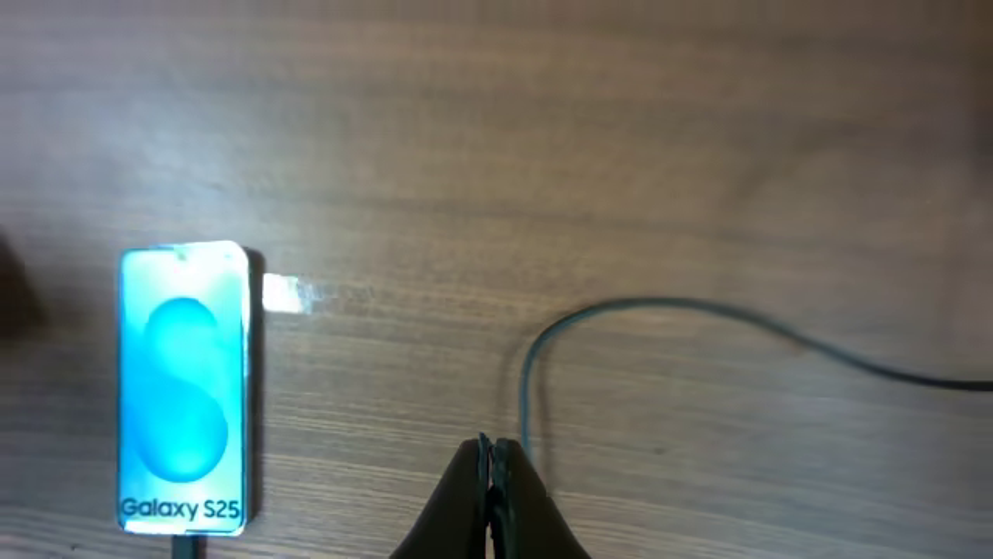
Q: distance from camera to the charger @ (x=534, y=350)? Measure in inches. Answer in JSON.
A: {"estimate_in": 10.1}
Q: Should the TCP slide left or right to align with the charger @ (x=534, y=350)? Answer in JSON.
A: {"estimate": "right"}
